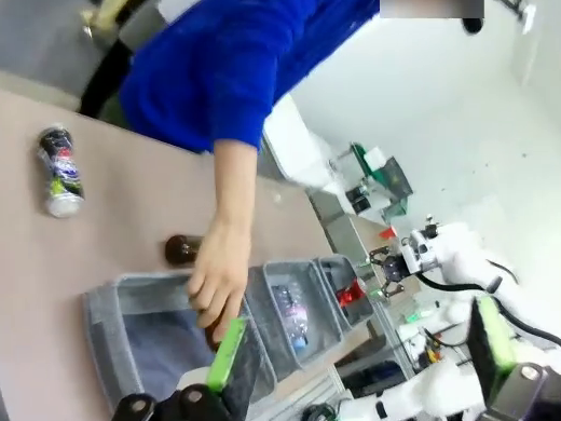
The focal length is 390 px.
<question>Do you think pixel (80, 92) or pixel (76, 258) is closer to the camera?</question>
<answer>Pixel (76, 258).</answer>
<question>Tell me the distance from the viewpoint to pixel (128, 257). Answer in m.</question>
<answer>0.60 m.</answer>
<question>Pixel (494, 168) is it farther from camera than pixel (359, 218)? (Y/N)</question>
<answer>Y.</answer>
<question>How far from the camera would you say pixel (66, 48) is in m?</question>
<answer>1.94 m.</answer>
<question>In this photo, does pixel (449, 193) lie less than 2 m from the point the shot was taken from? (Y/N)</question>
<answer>N.</answer>
